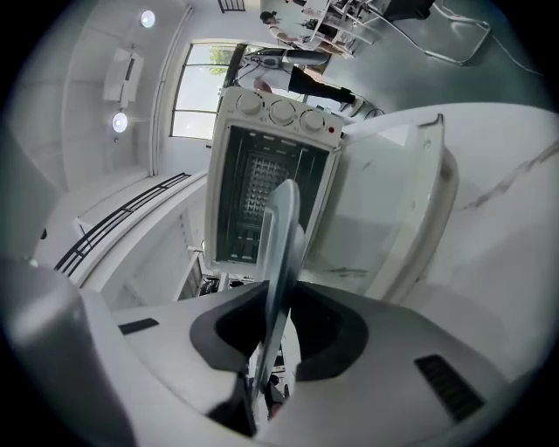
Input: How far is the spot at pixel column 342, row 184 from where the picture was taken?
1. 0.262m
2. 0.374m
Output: 1
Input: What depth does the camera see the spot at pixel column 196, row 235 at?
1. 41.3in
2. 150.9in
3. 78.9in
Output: 2
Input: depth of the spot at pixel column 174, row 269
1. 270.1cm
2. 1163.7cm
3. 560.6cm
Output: 1
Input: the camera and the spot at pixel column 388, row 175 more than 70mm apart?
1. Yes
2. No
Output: 1
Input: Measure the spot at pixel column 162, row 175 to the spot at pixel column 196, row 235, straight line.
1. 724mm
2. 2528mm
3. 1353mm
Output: 2
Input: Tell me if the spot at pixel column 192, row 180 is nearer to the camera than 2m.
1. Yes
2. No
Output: 2
